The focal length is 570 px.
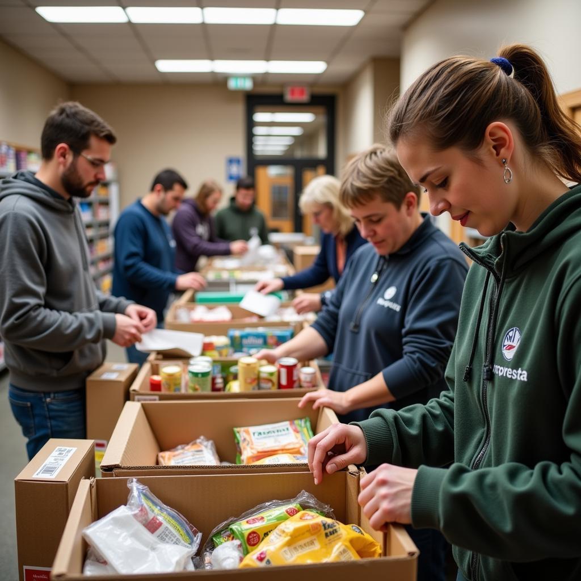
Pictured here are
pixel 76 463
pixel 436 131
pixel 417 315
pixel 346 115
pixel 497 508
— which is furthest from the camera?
pixel 346 115

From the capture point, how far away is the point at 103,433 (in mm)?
2090

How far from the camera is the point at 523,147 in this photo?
97 centimetres

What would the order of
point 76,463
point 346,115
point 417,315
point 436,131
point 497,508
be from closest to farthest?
point 497,508 < point 436,131 < point 76,463 < point 417,315 < point 346,115

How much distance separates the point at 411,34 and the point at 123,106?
5528mm

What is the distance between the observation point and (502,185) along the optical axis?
951 mm

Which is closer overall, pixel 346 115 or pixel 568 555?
pixel 568 555

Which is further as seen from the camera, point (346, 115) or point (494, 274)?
point (346, 115)

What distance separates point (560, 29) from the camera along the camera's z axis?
3.46 m

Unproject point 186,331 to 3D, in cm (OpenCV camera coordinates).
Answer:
(-53, 21, 287)

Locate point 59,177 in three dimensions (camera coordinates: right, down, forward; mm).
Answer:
(-865, -425, 2129)

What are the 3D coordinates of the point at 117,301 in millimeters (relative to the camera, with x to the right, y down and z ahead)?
(-783, 50, 2572)

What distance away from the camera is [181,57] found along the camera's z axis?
305 inches

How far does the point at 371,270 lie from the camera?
205 centimetres

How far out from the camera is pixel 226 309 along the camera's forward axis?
11.0 ft

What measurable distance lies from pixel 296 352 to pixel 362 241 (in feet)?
3.78

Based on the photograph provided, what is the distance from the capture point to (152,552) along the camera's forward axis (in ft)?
3.51

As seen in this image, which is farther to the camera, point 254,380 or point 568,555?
point 254,380

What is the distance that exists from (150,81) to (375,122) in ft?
13.7

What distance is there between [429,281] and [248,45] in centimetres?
616

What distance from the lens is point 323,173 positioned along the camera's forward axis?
422 inches

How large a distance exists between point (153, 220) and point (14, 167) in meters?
3.13

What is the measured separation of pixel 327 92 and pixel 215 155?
7.46 feet
